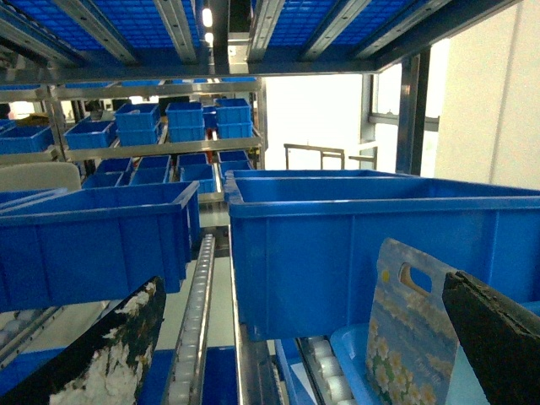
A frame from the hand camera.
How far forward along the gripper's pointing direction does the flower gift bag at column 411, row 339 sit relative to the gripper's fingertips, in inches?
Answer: 4.7 in.
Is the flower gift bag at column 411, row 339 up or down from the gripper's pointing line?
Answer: Down.
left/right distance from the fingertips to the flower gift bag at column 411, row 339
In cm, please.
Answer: Right: 10.6 cm.
